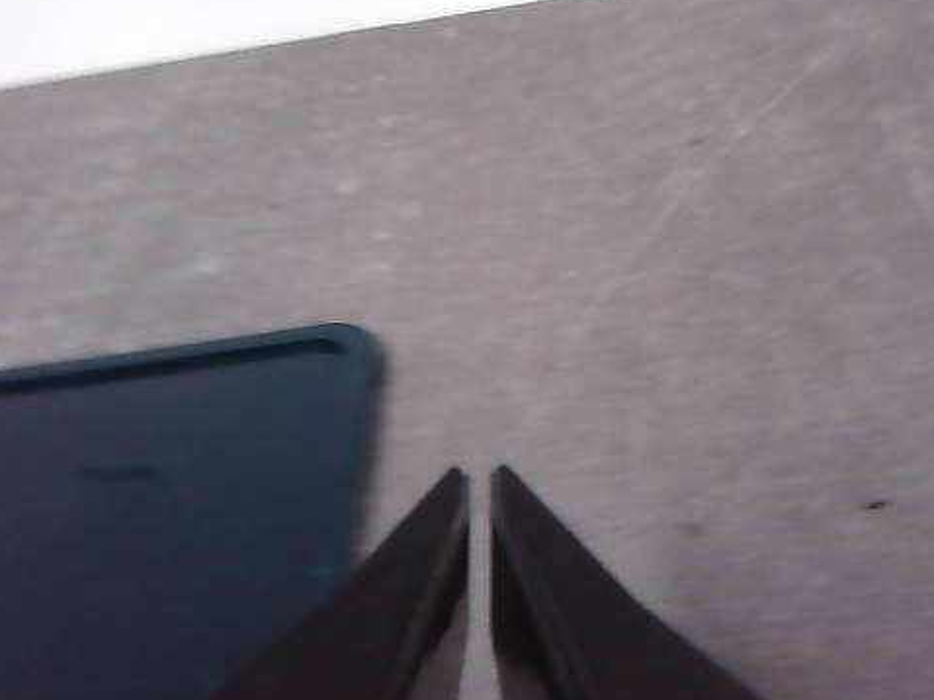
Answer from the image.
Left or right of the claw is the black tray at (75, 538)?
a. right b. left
b
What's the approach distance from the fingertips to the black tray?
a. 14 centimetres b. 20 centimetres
a
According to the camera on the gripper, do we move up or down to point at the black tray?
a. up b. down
b
